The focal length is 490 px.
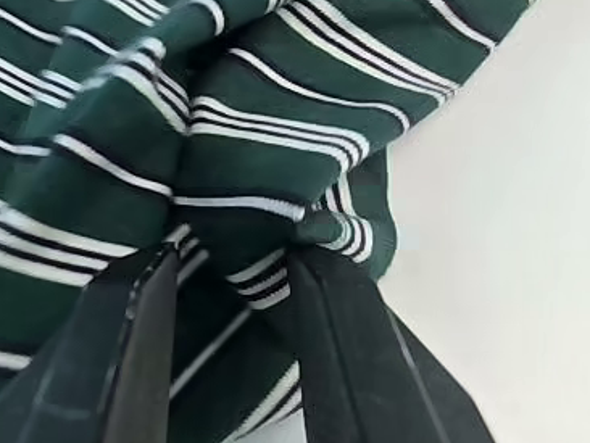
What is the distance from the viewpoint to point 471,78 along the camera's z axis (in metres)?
0.141

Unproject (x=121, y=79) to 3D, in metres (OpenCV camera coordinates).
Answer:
(-0.036, -0.029, 0.099)

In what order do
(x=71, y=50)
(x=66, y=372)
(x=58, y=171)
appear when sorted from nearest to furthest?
(x=66, y=372)
(x=58, y=171)
(x=71, y=50)

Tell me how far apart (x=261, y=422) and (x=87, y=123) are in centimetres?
7.3

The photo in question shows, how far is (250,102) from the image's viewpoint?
11.4 centimetres

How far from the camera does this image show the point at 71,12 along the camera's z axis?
15.2cm

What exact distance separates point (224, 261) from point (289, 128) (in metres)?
0.035

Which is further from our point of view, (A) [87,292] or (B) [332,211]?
(B) [332,211]

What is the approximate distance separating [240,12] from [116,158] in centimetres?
4.6

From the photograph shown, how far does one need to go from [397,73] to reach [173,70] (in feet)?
0.187

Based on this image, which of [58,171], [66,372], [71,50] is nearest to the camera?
[66,372]

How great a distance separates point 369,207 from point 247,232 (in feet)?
0.108

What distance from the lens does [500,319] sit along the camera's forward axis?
11.9cm

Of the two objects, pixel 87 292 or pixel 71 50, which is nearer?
pixel 87 292

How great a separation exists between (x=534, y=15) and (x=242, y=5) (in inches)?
3.21

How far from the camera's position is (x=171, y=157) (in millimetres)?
107

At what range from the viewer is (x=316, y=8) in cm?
12.8

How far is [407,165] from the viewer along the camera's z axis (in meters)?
0.127

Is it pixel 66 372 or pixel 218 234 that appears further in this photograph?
pixel 218 234

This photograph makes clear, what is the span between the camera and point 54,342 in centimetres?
6.1

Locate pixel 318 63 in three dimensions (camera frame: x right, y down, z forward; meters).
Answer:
(0.005, -0.038, 0.124)

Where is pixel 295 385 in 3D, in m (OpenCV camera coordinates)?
(0.000, 0.036, 0.106)

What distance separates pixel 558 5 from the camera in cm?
14.4
